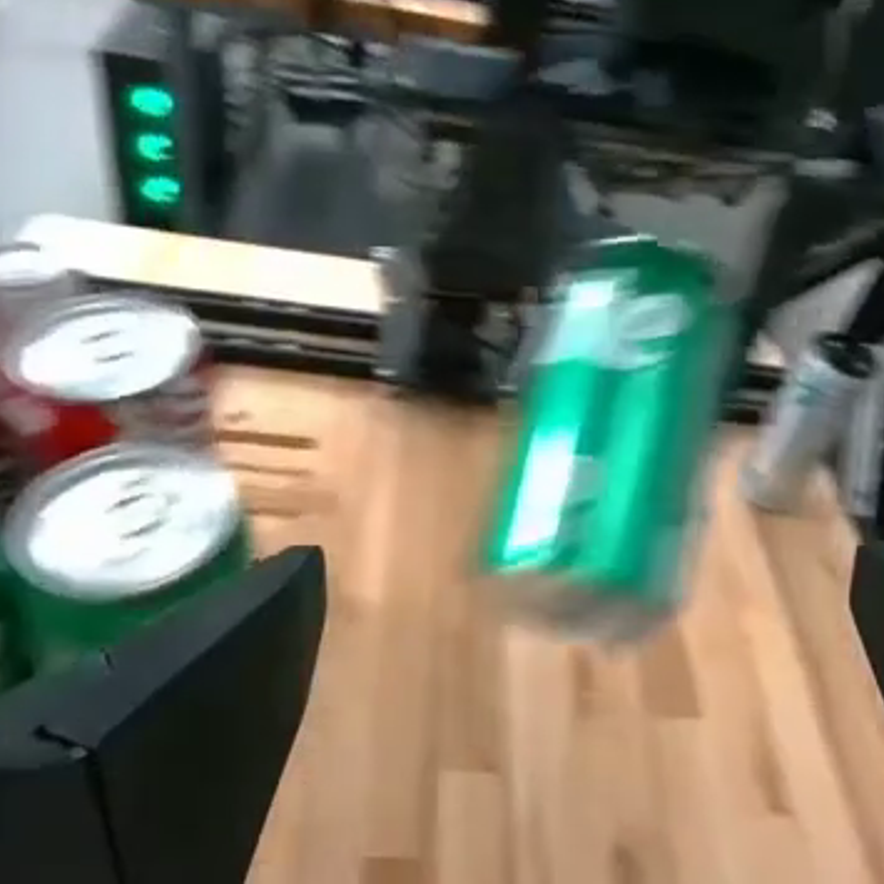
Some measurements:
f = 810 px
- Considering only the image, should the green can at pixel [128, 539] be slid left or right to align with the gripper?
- right
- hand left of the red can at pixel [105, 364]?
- no
